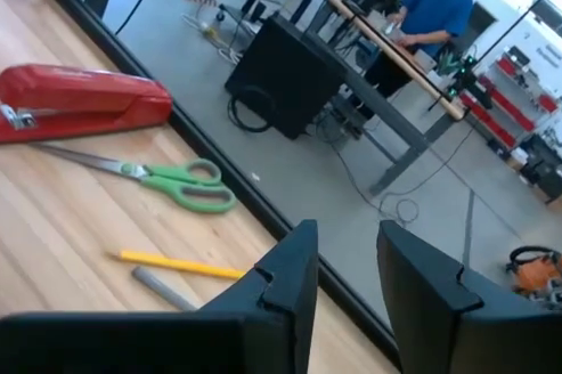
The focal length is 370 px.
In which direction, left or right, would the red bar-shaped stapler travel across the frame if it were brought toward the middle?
Right
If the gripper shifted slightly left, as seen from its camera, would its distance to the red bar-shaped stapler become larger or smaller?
Smaller
